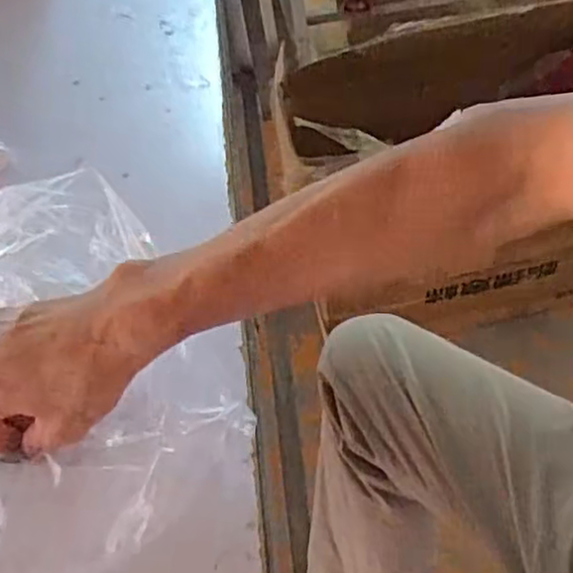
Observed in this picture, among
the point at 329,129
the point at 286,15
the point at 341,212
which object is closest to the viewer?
the point at 341,212

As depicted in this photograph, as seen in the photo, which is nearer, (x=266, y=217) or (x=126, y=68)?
(x=266, y=217)

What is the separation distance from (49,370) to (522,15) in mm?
1142

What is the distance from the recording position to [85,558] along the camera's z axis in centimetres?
38.2

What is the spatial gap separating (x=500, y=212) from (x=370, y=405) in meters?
0.321

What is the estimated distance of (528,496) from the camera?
0.522 meters

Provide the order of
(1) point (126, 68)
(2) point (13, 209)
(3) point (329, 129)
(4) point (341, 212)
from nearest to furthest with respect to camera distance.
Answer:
(4) point (341, 212), (2) point (13, 209), (1) point (126, 68), (3) point (329, 129)

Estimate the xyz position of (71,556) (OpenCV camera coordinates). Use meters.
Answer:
(-0.115, 0.146, 0.382)

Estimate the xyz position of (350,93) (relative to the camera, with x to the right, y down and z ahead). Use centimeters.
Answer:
(12.5, -37.3, 131.8)

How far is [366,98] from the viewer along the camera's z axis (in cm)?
132.9

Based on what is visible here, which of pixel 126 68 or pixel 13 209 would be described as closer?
pixel 13 209

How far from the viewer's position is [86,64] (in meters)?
0.711

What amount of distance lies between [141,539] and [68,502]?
4.6 cm

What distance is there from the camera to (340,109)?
53.08 inches

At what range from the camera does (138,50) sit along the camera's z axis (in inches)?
28.77

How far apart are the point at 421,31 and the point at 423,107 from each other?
0.601 feet

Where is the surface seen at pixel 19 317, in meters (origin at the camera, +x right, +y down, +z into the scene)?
(-0.144, 0.017, 0.390)

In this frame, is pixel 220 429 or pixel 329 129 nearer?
pixel 220 429

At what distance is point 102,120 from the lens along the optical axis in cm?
69.7

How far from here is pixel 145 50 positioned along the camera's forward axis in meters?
0.733

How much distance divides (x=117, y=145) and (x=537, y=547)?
54.5 cm

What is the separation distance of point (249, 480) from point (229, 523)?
2.8 centimetres

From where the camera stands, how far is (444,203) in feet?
1.147
